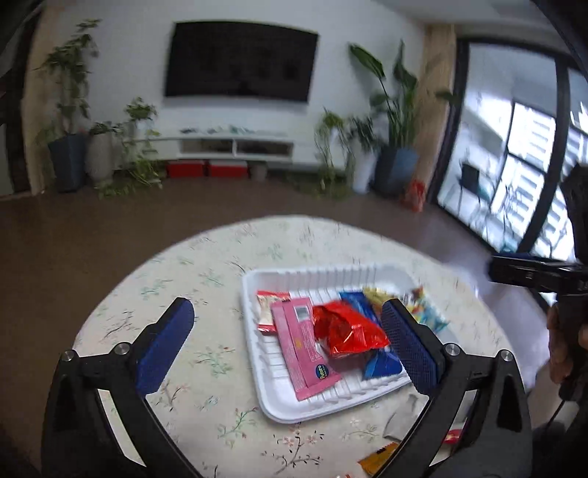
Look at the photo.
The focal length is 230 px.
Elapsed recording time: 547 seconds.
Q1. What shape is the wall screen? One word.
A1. Rectangular

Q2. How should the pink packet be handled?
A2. Grip it gently across its narrow width so the wrapper and contents aren't crushed.

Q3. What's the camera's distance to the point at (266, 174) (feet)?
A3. 6.8 ft

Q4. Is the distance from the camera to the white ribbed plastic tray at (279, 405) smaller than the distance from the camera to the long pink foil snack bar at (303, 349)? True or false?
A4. True

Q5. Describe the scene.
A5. A gripper reaches over a table with a floral cover, where colourful snack packets lie in and around a white container. Behind it is a room with a dark floor, tall potted plants and a large wall-mounted screen. Large windows are on the right.

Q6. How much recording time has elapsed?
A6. The elapsed recording time is 547 seconds.

